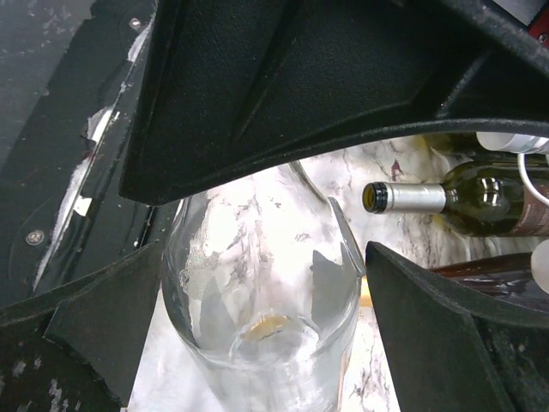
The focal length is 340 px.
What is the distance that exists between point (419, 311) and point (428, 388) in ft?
0.066

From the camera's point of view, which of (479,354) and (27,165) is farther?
(27,165)

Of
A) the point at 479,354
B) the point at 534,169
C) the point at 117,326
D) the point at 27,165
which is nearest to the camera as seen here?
the point at 479,354

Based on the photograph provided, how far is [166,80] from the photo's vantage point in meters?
0.075

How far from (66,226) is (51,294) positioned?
0.691 feet

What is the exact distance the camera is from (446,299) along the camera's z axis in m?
0.083

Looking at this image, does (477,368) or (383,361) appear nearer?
(477,368)

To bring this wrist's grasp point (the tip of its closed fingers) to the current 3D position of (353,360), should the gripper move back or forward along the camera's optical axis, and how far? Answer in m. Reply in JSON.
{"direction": "forward", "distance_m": 0.139}

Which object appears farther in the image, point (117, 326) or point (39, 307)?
point (117, 326)

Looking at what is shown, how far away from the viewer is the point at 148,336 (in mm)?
261

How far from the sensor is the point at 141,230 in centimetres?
28.7

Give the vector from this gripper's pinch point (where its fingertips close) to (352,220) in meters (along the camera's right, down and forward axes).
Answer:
(0.081, -0.008, 0.187)

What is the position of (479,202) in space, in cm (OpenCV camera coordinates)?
(18.1, -0.5, 29.9)

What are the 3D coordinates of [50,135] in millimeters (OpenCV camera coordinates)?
(-200, -65, 293)

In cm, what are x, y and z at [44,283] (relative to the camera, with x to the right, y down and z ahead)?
(-17.8, 5.7, 25.4)

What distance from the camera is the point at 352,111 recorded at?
0.084 m

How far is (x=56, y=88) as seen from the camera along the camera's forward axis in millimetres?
309

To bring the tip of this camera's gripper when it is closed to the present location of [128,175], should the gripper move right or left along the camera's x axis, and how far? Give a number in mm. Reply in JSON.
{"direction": "left", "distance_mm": 36}

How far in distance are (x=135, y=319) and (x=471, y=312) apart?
4.18 inches

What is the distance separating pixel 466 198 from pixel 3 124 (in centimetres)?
41.3

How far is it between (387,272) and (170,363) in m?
0.206

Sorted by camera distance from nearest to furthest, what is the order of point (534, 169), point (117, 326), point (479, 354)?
point (479, 354) < point (117, 326) < point (534, 169)

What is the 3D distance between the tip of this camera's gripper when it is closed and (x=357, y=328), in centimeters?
19.0

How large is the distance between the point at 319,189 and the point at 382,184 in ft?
0.220

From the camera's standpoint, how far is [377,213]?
297 mm

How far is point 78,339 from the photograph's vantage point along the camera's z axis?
87 mm

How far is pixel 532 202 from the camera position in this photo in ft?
0.959
